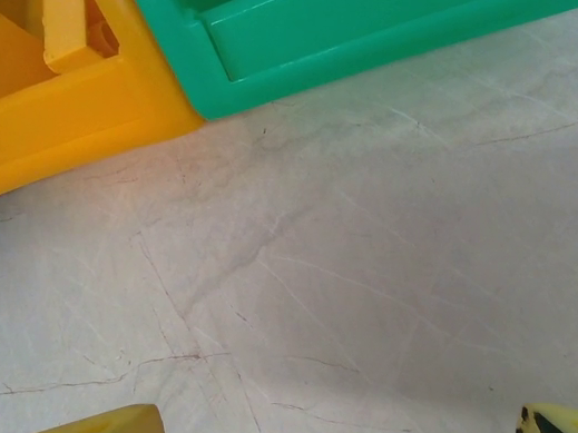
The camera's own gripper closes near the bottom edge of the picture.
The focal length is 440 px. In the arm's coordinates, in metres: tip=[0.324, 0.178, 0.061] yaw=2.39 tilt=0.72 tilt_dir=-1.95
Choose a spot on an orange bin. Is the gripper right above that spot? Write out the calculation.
Orange bin: pixel (81, 88)
Where the gripper would land: (385, 401)
Gap right in the picture ≈ -0.086 m
Gap up in the picture ≈ 0.099 m
Picture right, in the arm's axes = (cos(yaw), sin(yaw)) = (cos(2.39), sin(2.39)) = (-0.731, 0.683)
Picture up, in the arm's axes = (-sin(yaw), cos(yaw)) = (-0.683, -0.731)
Move = gap right · picture right + gap up · picture up = -0.086 · (-0.731, 0.683) + 0.099 · (-0.683, -0.731) = (-0.005, -0.131) m
Goal = tip + move = (0.324, 0.178) + (-0.005, -0.131) = (0.319, 0.047) m
Distance to move = √((-0.005)² + (-0.131)²) = 0.131 m
Lined up (within 0.02 m)? 0.131 ≥ 0.02, so no
